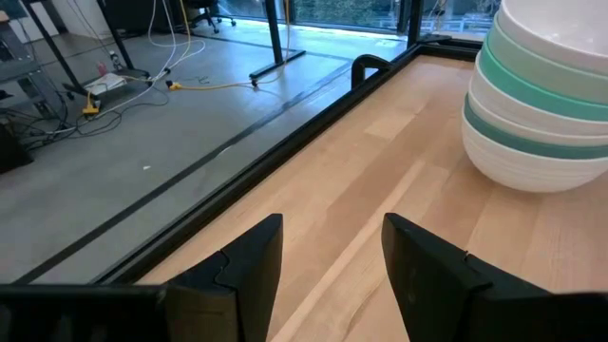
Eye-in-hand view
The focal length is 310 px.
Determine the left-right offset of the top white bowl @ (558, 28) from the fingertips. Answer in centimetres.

23.1 cm right

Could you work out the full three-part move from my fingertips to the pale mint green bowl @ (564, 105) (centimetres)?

19.9 cm right; 2.3 cm up; 15.5 cm forward

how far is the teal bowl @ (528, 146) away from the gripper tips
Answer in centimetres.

26.8 cm

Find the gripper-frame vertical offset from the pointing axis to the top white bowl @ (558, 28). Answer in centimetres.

8.7 cm up

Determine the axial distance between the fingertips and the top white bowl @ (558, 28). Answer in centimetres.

22.7 cm

